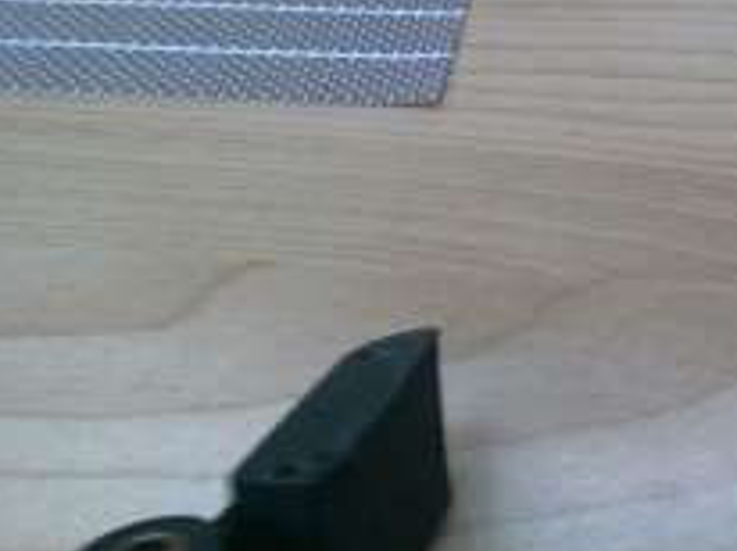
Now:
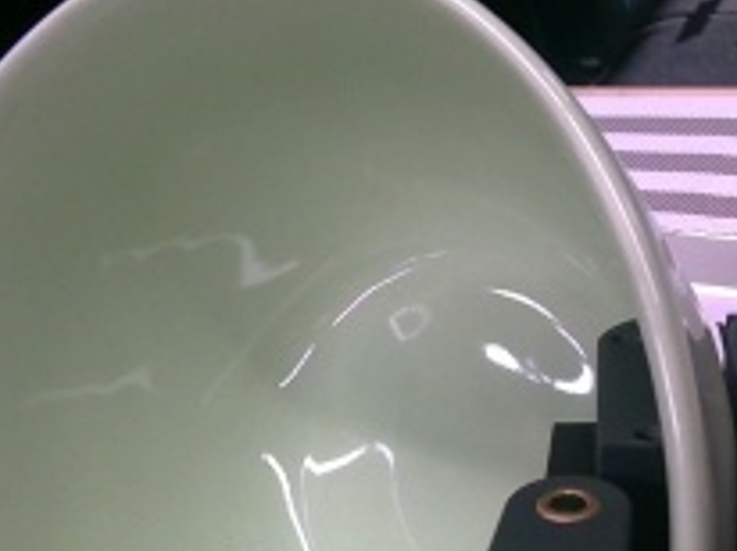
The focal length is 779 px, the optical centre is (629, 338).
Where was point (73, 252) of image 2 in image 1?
out of view
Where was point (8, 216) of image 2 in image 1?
out of view
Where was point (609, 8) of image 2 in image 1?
out of view
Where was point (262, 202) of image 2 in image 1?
out of view
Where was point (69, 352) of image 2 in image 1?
out of view
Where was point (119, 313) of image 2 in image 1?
out of view
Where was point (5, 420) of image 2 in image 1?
out of view
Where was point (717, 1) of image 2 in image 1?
out of view
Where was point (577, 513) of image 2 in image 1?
on the gripper
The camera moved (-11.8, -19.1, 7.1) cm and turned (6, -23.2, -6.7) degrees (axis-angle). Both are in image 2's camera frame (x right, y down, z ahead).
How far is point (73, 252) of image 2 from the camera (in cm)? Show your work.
Match in image 1: out of view, so can't triangulate
Estimated depth ≈ 15.9 cm
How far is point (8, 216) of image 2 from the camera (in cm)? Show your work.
Match in image 1: out of view, so can't triangulate
Estimated depth ≈ 15.0 cm
